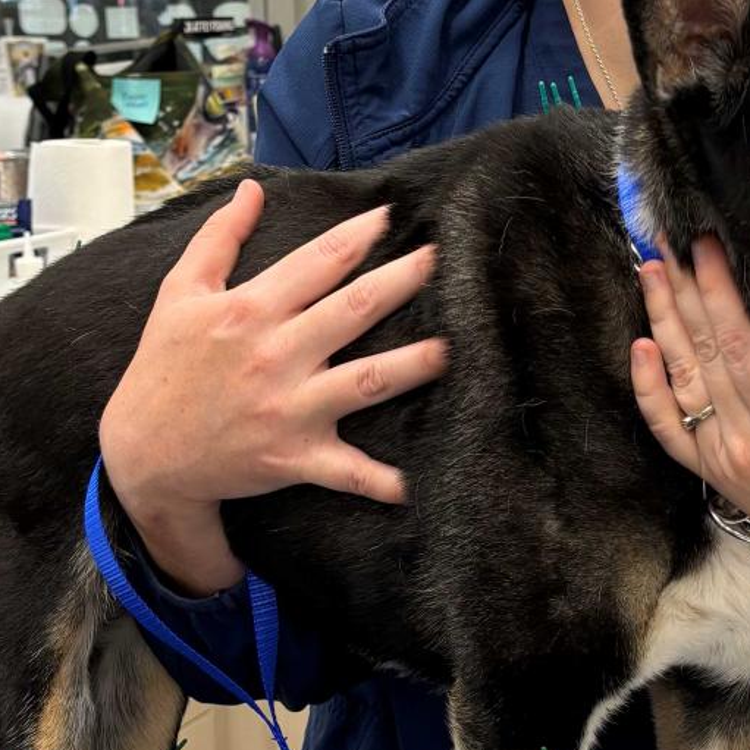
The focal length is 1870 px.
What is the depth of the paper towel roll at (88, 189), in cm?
326.6
